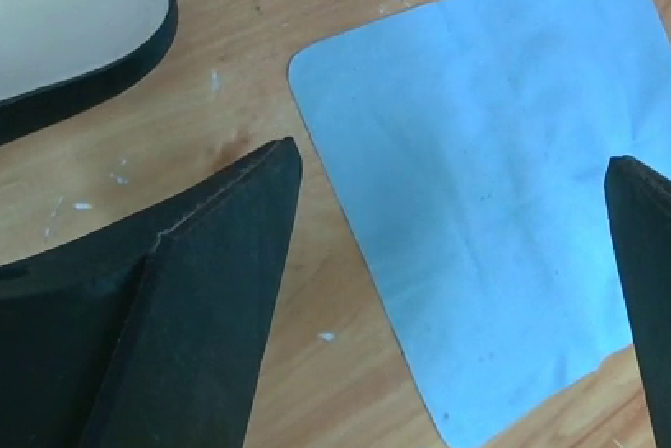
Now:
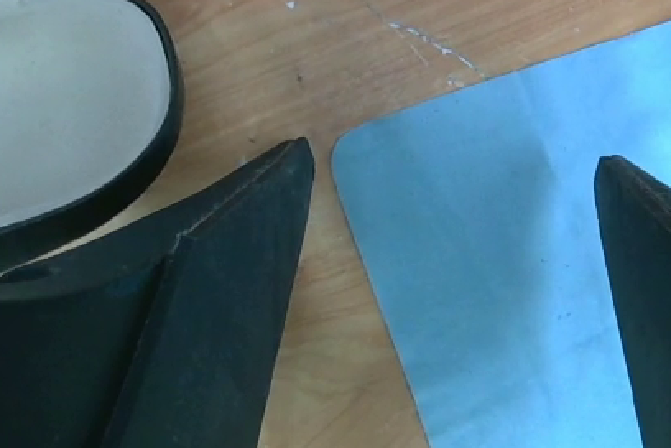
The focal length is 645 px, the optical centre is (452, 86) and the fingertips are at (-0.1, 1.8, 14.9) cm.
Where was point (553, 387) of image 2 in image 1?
[481, 255]
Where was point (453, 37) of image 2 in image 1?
out of view
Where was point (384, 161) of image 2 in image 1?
[331, 73]
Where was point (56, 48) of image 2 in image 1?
out of view
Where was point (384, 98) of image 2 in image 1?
[328, 23]
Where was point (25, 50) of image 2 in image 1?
out of view
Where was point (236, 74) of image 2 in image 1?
[205, 5]
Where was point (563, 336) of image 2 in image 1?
[487, 214]
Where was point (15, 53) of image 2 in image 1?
out of view
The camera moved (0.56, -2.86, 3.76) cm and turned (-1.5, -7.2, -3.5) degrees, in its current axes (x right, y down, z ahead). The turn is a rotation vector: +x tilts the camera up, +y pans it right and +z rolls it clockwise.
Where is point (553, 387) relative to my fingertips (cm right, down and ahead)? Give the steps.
Match in image 1: (481, 255)
Lens distortion: small
With the camera's turn undone = (481, 255) rotated by (1.5, 7.2, 3.5) degrees = (553, 243)
Shift in y = 243 - 387 = -144 px
Pixels from centre = 243 - 86 = 157 px
Depth = (focal length × move down - pixels from centre × move ahead) / shift = (645 × (-2.86) - 157 × 3.76) / (-144) = (-1844.7 - 590.32) / (-144) = -2435.02 / (-144) = 16.9 cm
Right of the camera = (x - centre x) × depth / focal length = (553 - 452) × 16.9 / 645 = 2.6 cm
Down from the camera = (y - centre y) × depth / focal length = (387 - 86) × 16.9 / 645 = 7.9 cm
From the fingertips = (right, down, depth) - fingertips = (2.6, 7.9, 16.9) - (-0.1, 1.8, 14.9) = (2.7, 6.1, 2.0) cm
If I closed now, would that point be between the fingertips? no
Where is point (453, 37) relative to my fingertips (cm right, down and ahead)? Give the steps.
Match in image 1: out of view, so can't triangulate
Depth by eye ≈ 16.6 cm
Right of the camera = (x - centre x) × depth / focal length = (453 - 452) × 16.6 / 645 = 0.0 cm
Down from the camera = (y - centre y) × depth / focal length = (37 - 86) × 16.6 / 645 = -1.3 cm
From the fingertips = (right, down, depth) - fingertips = (0.0, -1.3, 16.6) - (-0.1, 1.8, 14.9) = (0.1, -3.1, 1.7) cm
If I closed now, would that point be between the fingertips? no
